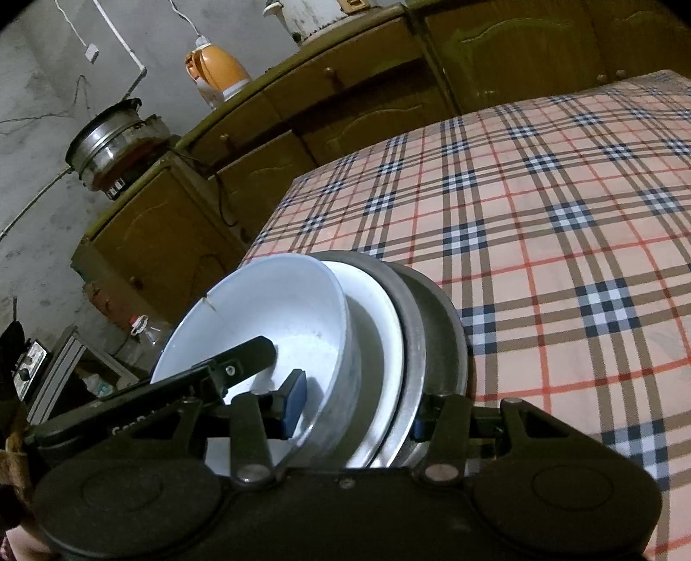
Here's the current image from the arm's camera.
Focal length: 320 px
Question: What is the depth value of the surface at (x=158, y=102) (centimeters)?
Answer: 112.3cm

Question: what depth is the surface at (x=331, y=140) at
In centimeters, please.
Answer: 69.6cm

Question: The surface at (x=86, y=332) nearer to the lens than the surface at (x=125, y=493)? Write 1 for yes and 0 for no.
Answer: 0

